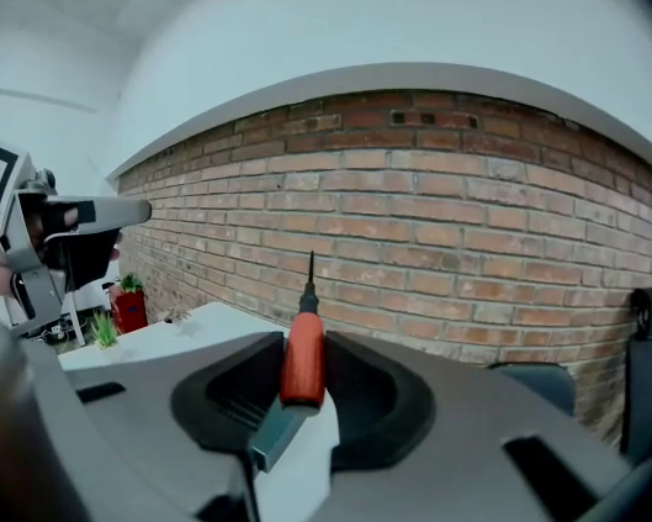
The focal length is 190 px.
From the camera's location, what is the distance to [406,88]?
31.5cm

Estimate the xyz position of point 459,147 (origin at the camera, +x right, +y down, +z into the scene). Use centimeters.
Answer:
(32.3, -25.6, 34.8)

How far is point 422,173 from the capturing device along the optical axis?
38.9 cm

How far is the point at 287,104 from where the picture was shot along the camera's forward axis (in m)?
0.41

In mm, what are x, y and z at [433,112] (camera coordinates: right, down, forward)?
(276, -352, 347)

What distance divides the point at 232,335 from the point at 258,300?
5.69 inches

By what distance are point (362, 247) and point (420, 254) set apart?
13.9 cm

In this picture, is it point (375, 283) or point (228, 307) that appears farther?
point (228, 307)

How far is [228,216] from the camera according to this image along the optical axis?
0.59 meters

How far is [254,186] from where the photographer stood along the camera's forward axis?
53.5 cm

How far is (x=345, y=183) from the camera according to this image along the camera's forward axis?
448 mm

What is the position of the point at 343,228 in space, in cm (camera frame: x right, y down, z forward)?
(4.5, -8.1, 46.9)

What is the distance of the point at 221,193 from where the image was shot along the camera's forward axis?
0.59 metres

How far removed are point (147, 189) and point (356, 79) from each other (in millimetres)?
1280

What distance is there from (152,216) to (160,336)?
83.6 centimetres

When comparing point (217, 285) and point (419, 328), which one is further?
point (217, 285)

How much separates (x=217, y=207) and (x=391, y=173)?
0.59 meters

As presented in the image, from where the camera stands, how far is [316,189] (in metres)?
0.47

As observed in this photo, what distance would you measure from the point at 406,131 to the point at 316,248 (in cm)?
38.0

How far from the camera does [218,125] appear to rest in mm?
496
